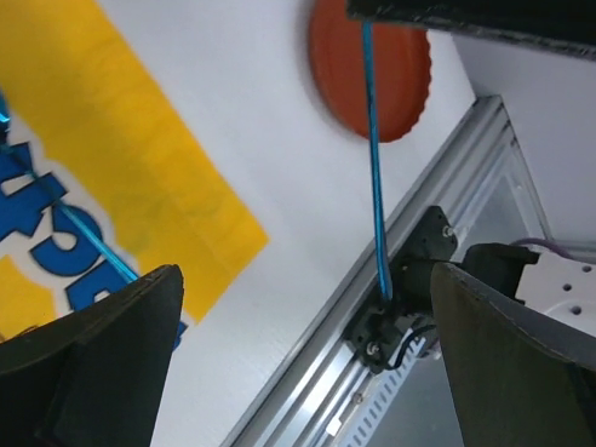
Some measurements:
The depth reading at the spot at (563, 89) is 590 mm.
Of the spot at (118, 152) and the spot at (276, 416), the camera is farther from the spot at (276, 416).
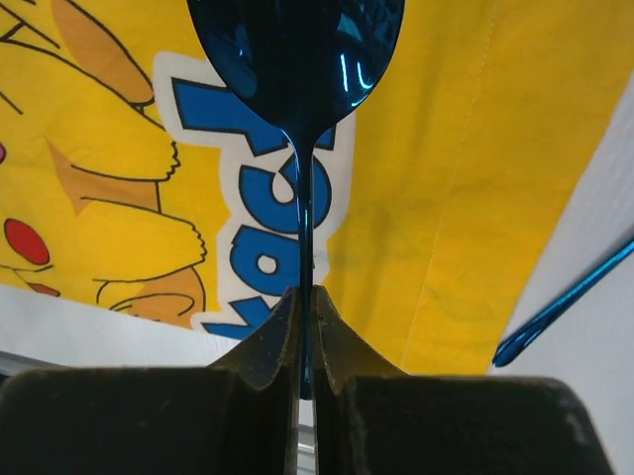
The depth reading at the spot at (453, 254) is 176 mm.
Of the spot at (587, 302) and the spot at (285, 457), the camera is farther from the spot at (587, 302).
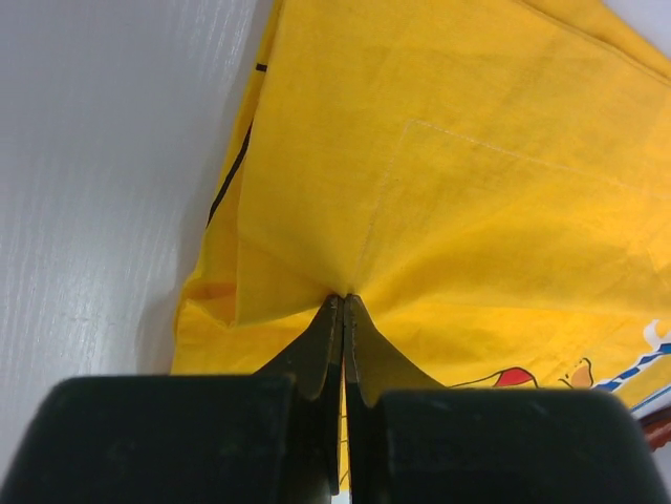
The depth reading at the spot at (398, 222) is 152 mm.
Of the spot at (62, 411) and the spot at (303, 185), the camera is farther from the spot at (303, 185).
